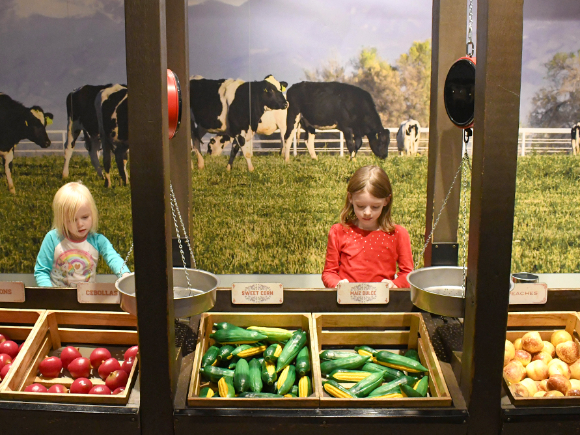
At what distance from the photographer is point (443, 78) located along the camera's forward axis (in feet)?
7.15

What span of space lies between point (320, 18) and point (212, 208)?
178cm

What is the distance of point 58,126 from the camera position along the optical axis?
397 centimetres

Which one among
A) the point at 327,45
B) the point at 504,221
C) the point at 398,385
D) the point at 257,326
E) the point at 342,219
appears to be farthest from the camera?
the point at 327,45

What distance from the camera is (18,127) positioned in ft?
13.1

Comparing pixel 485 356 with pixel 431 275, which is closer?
pixel 485 356

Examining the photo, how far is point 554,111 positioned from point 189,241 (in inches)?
133

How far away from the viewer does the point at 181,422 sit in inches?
58.7

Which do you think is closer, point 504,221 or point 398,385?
point 504,221

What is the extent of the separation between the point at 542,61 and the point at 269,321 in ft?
11.1

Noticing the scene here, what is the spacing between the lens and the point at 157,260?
1431 millimetres

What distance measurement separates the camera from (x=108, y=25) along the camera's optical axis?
12.6ft

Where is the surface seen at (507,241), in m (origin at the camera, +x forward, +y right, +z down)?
(1.39, 0.65, 0.07)

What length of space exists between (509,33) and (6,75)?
13.4 feet

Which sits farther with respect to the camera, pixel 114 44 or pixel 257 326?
pixel 114 44

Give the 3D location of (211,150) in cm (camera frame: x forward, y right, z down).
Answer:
(389, -66, -56)

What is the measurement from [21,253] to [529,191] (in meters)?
4.61

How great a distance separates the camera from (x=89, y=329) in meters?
2.00

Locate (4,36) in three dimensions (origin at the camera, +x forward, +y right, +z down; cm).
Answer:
(388, -240, -152)

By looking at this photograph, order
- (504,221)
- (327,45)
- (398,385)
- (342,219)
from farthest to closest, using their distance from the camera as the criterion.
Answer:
(327,45) → (342,219) → (398,385) → (504,221)

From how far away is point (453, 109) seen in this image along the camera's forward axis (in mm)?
2008

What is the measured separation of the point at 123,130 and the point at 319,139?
1708 mm

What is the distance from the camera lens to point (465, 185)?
6.73 feet
